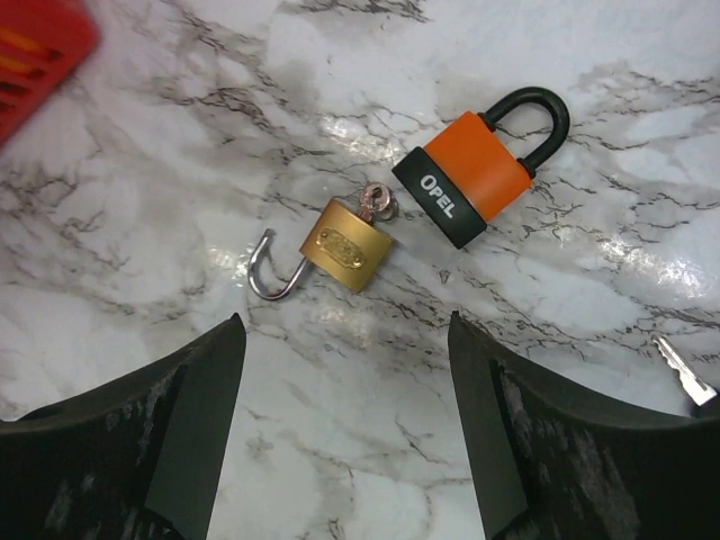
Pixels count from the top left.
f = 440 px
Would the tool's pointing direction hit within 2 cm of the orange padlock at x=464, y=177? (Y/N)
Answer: N
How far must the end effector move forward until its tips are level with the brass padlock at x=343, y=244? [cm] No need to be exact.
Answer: ~6 cm
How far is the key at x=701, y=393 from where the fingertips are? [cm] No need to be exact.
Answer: ~16 cm
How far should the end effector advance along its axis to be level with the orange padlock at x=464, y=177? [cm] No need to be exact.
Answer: ~7 cm
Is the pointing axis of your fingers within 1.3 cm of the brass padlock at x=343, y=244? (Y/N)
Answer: N
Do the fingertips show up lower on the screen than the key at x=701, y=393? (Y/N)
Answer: N
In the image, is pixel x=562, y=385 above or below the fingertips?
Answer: below
